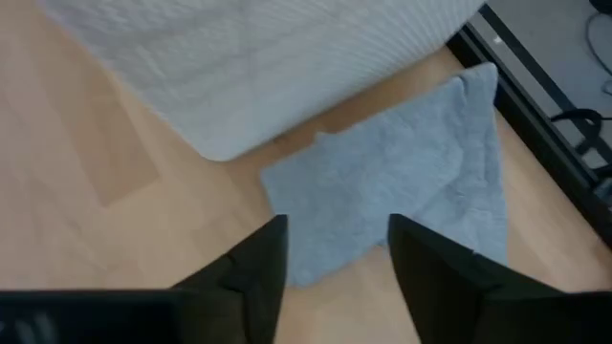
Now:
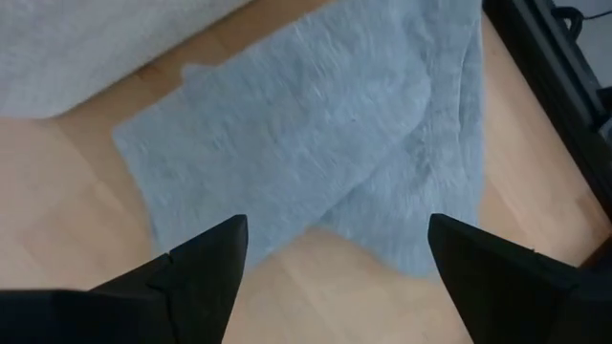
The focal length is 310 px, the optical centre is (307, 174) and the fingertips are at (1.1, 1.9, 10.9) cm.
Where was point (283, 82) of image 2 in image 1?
[374, 145]
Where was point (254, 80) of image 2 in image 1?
[357, 143]
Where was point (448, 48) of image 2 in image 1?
[472, 130]
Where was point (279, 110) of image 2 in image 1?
[369, 161]
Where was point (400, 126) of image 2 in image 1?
[443, 177]
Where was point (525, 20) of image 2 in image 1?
[530, 121]
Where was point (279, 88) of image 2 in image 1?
[371, 148]
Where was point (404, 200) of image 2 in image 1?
[448, 230]
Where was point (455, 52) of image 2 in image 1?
[478, 133]
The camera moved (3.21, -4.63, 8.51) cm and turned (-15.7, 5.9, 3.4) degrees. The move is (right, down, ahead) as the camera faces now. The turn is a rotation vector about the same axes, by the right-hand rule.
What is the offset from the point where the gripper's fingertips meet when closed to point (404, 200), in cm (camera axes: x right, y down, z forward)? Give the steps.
Match in image 1: (448, 230)
Lens distortion: small
Without the rotation = (448, 230) rotated by (15.7, -5.9, -3.4) degrees = (410, 137)
Shift in y = 137 - 200 = -63 px
Pixels from centre = 137 - 174 = -37 px
Depth = (focal length * move down - pixels from centre * move ahead) / shift = (310 * (-4.63) - (-37) * 8.51) / (-63) = (-1435.3 - (-314.87)) / (-63) = -1120.43 / (-63) = 17.8 cm
Right of the camera = (x - centre x) * depth / focal length = (404 - 307) * 17.8 / 310 = 5.6 cm
Down from the camera = (y - centre y) * depth / focal length = (200 - 174) * 17.8 / 310 = 1.5 cm
From the fingertips = (right, down, depth) - fingertips = (5.6, 1.5, 17.8) - (1.1, 1.9, 10.9) = (4.5, -0.4, 6.9) cm
Is that point where the fingertips would close? no
